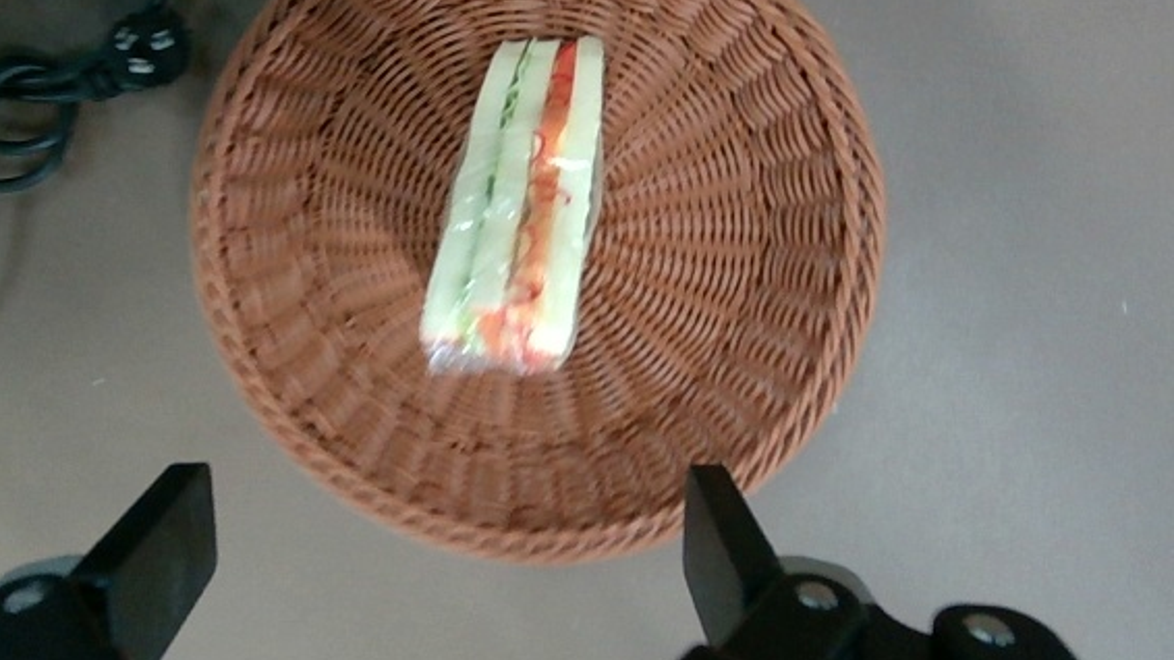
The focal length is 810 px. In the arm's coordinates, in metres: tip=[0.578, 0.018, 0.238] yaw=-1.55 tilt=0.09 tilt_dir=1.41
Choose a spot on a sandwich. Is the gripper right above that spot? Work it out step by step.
Sandwich: pixel (519, 202)
Spot straight below the gripper: (507, 326)
Gap right in the image ≈ 0.002 m
Gap up in the image ≈ 0.038 m
Image right, in the arm's axes = (cos(yaw), sin(yaw)) = (cos(-1.55), sin(-1.55)) = (0.021, -1.000)
Image up, in the arm's axes = (-sin(yaw), cos(yaw)) = (1.000, 0.021)
Move = gap right · image right + gap up · image up = 0.002 · (0.021, -1.000) + 0.038 · (1.000, 0.021) = (0.038, -0.001) m
Target = tip + move = (0.578, 0.018) + (0.038, -0.001) = (0.616, 0.017) m
Distance to move = √(0.038² + (-0.001)²) = 0.038 m
Lined up (within 0.02 m)? 0.038 ≥ 0.02, so no
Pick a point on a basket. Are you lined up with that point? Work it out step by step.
Basket: pixel (718, 102)
Spot straight below the gripper: (507, 326)
Gap right in the image ≈ 0.086 m
Gap up in the image ≈ 0.072 m
Image right, in the arm's axes = (cos(yaw), sin(yaw)) = (cos(-1.55), sin(-1.55)) = (0.021, -1.000)
Image up, in the arm's axes = (-sin(yaw), cos(yaw)) = (1.000, 0.021)
Move = gap right · image right + gap up · image up = 0.086 · (0.021, -1.000) + 0.072 · (1.000, 0.021) = (0.074, -0.084) m
Target = tip + move = (0.578, 0.018) + (0.074, -0.084) = (0.652, -0.066) m
Distance to move = √(0.074² + (-0.084)²) = 0.112 m
Lined up (within 0.02 m)? 0.112 ≥ 0.02, so no
